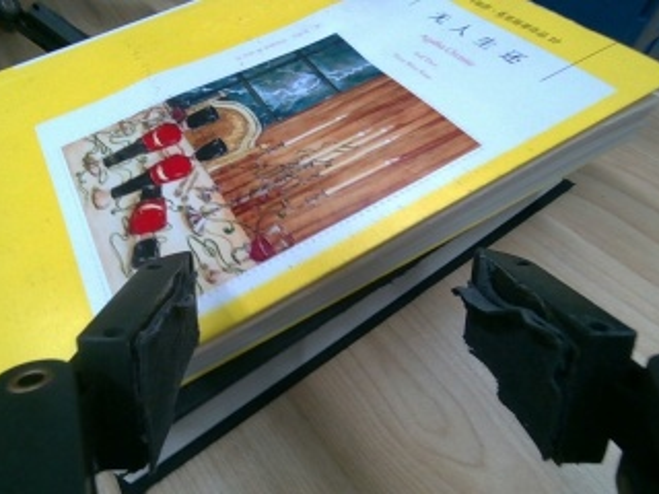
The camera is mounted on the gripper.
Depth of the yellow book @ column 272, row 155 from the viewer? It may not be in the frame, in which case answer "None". 15.4 centimeters
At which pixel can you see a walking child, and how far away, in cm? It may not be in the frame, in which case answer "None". None
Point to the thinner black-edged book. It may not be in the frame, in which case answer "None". column 328, row 334
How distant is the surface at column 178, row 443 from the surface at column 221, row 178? 8.9 centimeters
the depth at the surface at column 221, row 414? 14.8 centimeters
